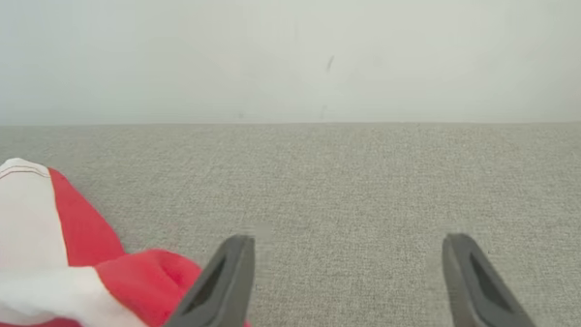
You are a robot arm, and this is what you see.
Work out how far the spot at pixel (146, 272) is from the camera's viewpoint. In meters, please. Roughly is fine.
0.17 m.
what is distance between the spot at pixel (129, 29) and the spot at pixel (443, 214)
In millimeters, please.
433 mm.
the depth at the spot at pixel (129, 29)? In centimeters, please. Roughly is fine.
57 cm.
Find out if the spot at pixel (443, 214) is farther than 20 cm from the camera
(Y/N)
Y.
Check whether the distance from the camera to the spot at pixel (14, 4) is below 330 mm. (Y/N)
N.
